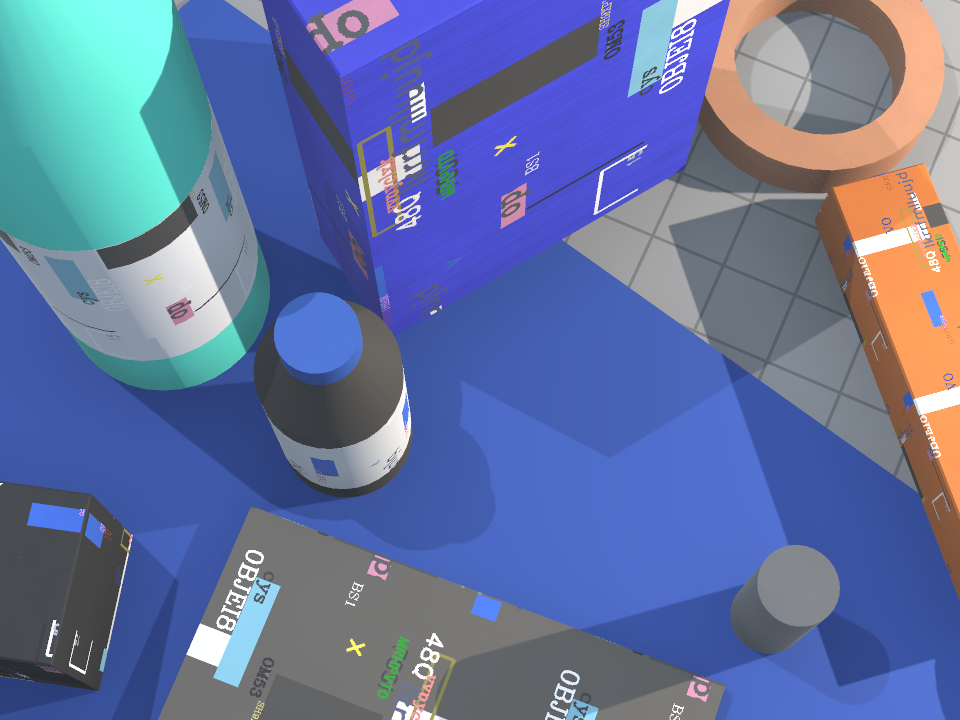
### Estimate how far from the lens the cylinder at (785,599) is.
About 58.0 cm.

### Estimate how far from the lens the bottle at (335,394) is.
About 56.4 cm.

### Estimate how far from the lens the point at (234,349) is.
About 67.0 cm.

### Estimate how far from the lens the point at (329,233) is.
About 66.8 cm.

